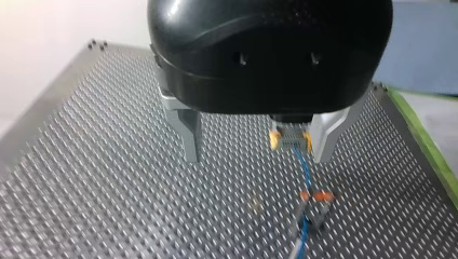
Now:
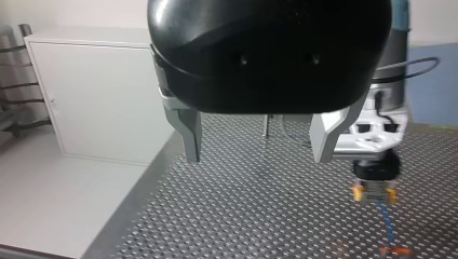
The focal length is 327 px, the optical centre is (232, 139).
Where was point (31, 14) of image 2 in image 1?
out of view
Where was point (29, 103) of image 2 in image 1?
out of view
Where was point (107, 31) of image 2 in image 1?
out of view
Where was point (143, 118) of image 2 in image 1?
[33, 66]
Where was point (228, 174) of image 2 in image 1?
[131, 124]
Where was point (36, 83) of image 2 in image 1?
out of view
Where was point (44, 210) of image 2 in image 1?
out of view
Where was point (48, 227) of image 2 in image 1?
out of view
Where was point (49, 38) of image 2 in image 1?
out of view
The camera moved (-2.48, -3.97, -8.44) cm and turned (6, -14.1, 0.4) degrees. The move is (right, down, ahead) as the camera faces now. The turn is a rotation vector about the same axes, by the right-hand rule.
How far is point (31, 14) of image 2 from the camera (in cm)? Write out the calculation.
In image 1: out of view, so can't triangulate
Estimated depth ≈ 176.8 cm
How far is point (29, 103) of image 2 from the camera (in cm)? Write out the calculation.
In image 1: out of view, so can't triangulate
Estimated depth ≈ 213.6 cm
